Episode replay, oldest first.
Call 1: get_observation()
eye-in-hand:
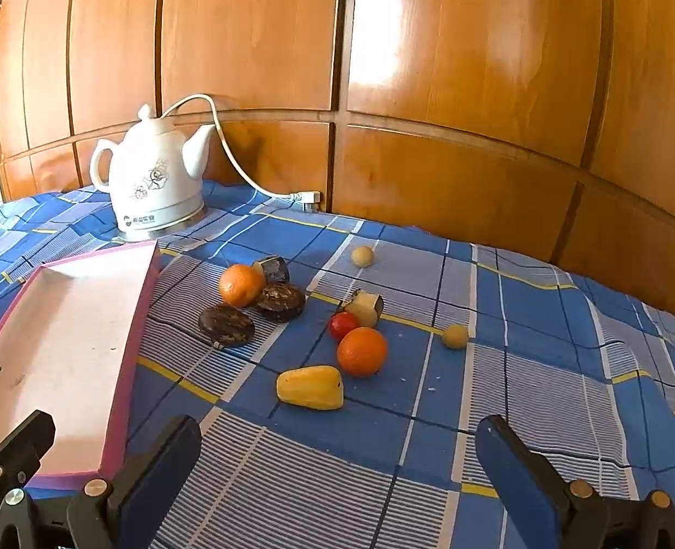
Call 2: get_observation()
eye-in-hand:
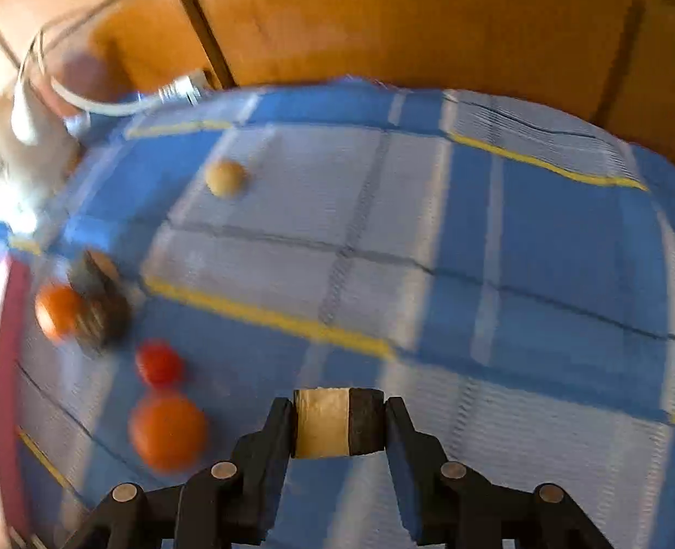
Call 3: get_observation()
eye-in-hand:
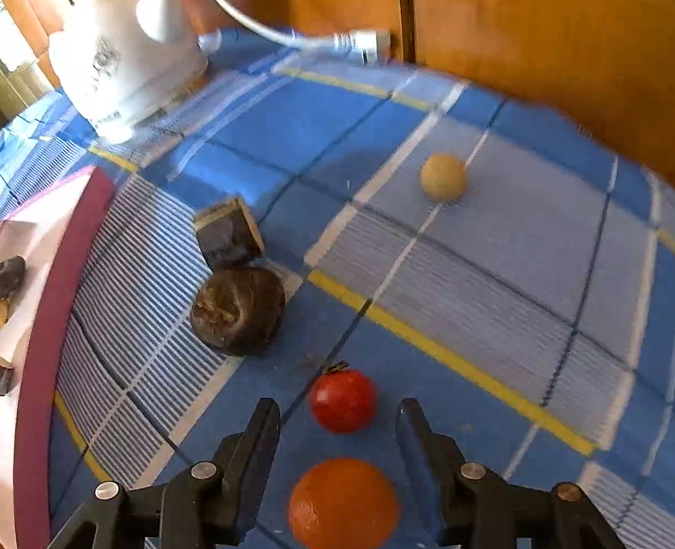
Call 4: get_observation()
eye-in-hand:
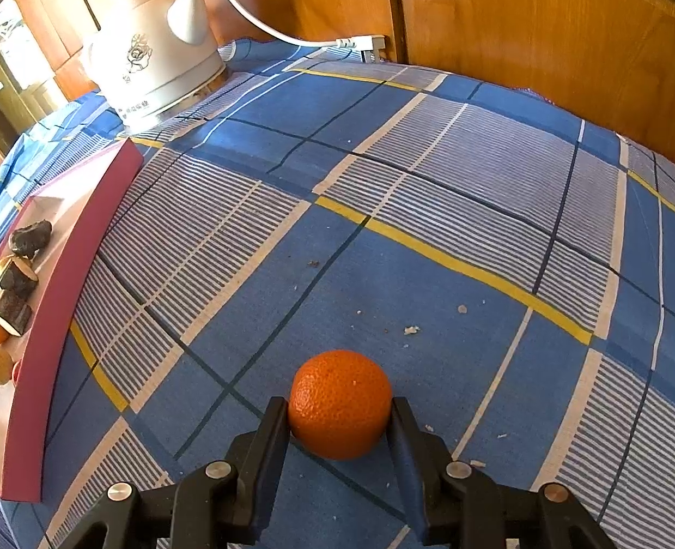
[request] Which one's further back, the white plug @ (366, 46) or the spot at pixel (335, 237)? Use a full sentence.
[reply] Comparing how far the white plug @ (366, 46) and the spot at pixel (335, 237) are from the camera, the farther is the white plug @ (366, 46).
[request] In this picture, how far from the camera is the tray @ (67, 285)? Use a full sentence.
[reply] The distance between the lens and the tray @ (67, 285) is 6.8 inches.
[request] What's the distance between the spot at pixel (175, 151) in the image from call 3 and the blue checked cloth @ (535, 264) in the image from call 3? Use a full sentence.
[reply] The segment joining the spot at pixel (175, 151) in the image from call 3 and the blue checked cloth @ (535, 264) in the image from call 3 has a length of 10.2 inches.
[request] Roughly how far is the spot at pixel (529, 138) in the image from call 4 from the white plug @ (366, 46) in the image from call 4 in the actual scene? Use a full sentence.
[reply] Going straight from the spot at pixel (529, 138) in the image from call 4 to the white plug @ (366, 46) in the image from call 4 covers 8.0 inches.
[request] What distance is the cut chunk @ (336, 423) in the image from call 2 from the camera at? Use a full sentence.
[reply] Looking through the camera, the cut chunk @ (336, 423) in the image from call 2 is about 3.9 inches away.
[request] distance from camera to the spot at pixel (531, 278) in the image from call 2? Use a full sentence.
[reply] The camera is separated from the spot at pixel (531, 278) in the image from call 2 by 6.3 inches.
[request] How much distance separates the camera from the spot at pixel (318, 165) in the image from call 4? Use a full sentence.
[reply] The spot at pixel (318, 165) in the image from call 4 is at a depth of 8.3 inches.
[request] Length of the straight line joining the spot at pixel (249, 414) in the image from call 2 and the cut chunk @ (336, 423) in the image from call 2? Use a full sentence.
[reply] Going straight from the spot at pixel (249, 414) in the image from call 2 to the cut chunk @ (336, 423) in the image from call 2 covers 2.8 inches.
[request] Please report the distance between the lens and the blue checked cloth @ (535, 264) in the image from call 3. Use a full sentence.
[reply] From where the picture was taken, the blue checked cloth @ (535, 264) in the image from call 3 is about 6.0 inches away.
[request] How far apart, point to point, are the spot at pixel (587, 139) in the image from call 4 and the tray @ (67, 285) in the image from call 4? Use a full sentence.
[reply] Measured in 3D, the distance from the spot at pixel (587, 139) in the image from call 4 to the tray @ (67, 285) in the image from call 4 is 15.5 inches.
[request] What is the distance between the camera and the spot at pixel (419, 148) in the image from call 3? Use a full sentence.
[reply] The camera's distance to the spot at pixel (419, 148) in the image from call 3 comes out to 7.9 inches.
